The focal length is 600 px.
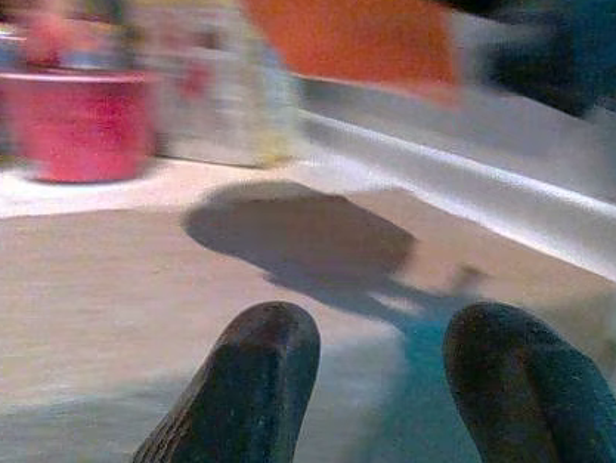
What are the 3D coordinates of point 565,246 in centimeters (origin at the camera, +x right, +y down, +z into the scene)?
(14.1, 0.8, 32.4)

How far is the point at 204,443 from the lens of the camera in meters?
0.062

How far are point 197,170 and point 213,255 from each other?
9.82 inches

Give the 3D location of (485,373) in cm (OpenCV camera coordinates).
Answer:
(2.6, 2.1, 8.5)

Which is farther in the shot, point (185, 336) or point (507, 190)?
point (507, 190)

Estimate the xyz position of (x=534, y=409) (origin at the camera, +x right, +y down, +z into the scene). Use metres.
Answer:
(0.026, 0.020, 0.066)

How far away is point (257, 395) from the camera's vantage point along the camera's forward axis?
0.224 feet

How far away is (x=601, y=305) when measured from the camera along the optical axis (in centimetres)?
30.5

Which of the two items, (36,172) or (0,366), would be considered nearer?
(0,366)

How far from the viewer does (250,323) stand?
8.8 cm

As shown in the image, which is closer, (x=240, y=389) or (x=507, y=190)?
(x=240, y=389)

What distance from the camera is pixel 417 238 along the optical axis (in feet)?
1.122

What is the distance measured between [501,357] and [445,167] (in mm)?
359

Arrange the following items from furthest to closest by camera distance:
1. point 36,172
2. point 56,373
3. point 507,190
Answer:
point 36,172 > point 507,190 > point 56,373

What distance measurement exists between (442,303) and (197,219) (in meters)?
0.170

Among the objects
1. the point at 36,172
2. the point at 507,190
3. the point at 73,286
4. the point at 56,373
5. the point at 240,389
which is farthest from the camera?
the point at 36,172

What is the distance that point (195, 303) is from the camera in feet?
0.873

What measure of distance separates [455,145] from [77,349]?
291mm

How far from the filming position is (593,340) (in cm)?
31.4

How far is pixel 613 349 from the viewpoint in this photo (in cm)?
32.5

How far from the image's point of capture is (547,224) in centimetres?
33.9

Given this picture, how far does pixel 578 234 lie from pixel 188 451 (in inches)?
12.05

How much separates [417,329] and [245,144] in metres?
0.350
